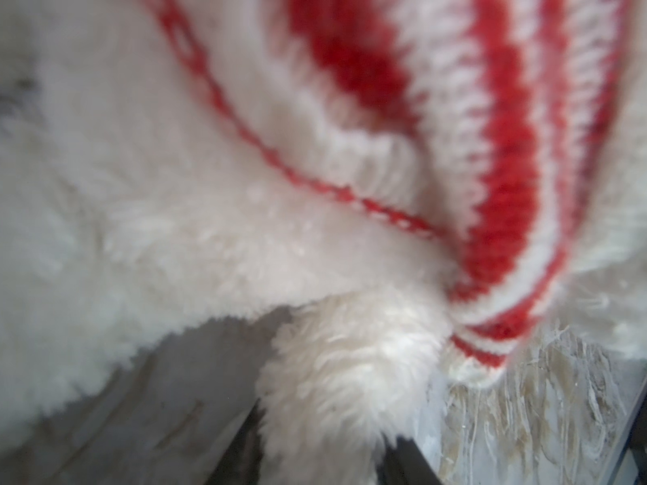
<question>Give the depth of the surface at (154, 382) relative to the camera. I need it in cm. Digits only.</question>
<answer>9</answer>
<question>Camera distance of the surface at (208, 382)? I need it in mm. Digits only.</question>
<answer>101</answer>
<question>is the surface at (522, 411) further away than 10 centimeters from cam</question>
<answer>Yes</answer>
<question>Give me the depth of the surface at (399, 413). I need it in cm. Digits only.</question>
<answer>7</answer>
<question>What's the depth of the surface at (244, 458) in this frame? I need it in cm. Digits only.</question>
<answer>6</answer>
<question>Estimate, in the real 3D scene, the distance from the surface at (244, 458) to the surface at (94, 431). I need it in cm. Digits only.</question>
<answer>6</answer>
